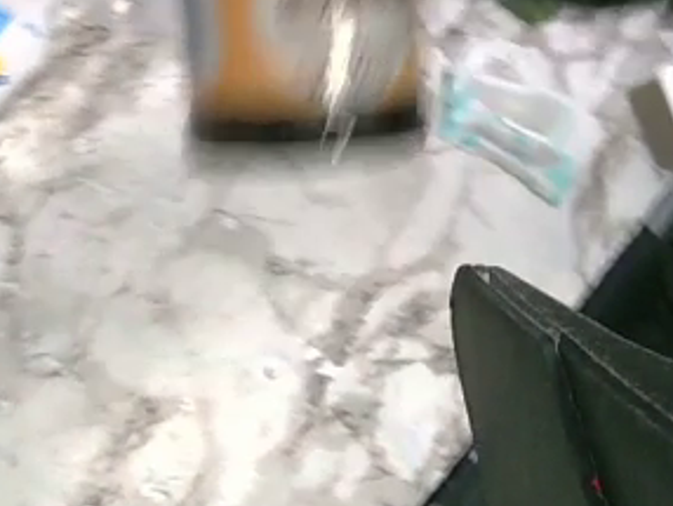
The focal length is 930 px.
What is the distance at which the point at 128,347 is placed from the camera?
0.362 m

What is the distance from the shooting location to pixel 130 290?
36.8 cm

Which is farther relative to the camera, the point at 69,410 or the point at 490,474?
the point at 69,410

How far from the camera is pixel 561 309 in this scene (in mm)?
127

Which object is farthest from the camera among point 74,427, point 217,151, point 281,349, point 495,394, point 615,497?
point 281,349

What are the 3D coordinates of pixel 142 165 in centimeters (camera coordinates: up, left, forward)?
(3.7, 8.3, 38.6)

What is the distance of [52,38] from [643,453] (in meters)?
0.339

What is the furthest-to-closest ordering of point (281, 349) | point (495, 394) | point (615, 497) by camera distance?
point (281, 349) > point (495, 394) > point (615, 497)

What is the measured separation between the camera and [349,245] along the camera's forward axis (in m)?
0.440

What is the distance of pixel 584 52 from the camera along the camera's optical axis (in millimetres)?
589

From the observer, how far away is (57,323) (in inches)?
13.67

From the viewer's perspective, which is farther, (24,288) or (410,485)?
(410,485)

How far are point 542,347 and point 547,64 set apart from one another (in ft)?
1.562

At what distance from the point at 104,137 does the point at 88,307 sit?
7.3cm

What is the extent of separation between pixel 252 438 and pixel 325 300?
0.073 m

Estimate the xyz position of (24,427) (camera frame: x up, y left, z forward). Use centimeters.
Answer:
(-6.3, 11.4, 33.1)

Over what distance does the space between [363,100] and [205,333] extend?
0.818 feet

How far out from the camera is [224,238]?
1.312 ft

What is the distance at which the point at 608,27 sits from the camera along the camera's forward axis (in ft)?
2.011

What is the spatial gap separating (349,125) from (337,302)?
0.281m

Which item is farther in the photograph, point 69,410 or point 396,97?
point 69,410

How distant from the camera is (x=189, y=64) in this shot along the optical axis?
6.14 inches

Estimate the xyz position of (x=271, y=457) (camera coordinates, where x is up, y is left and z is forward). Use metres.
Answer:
(-0.084, 0.028, 0.388)
